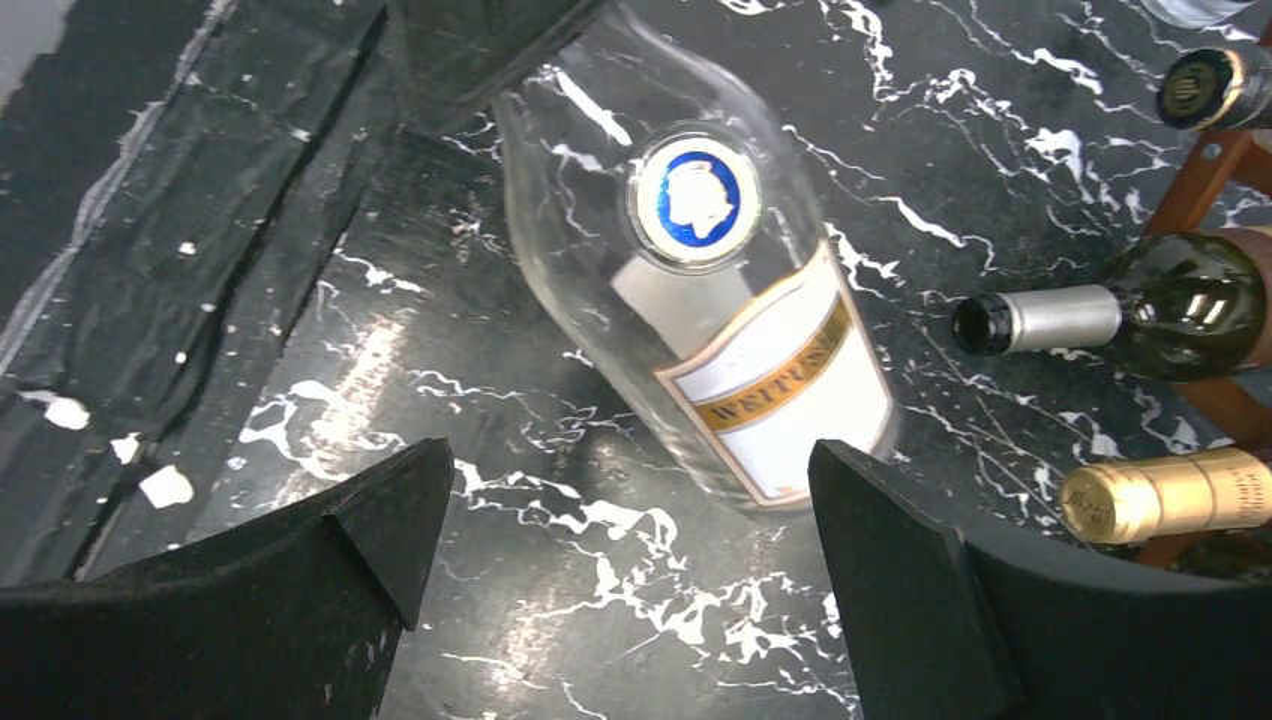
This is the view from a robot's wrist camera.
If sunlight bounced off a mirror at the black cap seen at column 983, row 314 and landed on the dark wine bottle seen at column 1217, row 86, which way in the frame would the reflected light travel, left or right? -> right
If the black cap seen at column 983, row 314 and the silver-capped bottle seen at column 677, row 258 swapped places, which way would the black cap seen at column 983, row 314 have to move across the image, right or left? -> left
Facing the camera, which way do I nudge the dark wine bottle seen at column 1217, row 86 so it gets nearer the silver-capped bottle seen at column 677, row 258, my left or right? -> right
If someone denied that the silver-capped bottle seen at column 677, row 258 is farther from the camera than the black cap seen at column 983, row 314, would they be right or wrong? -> right
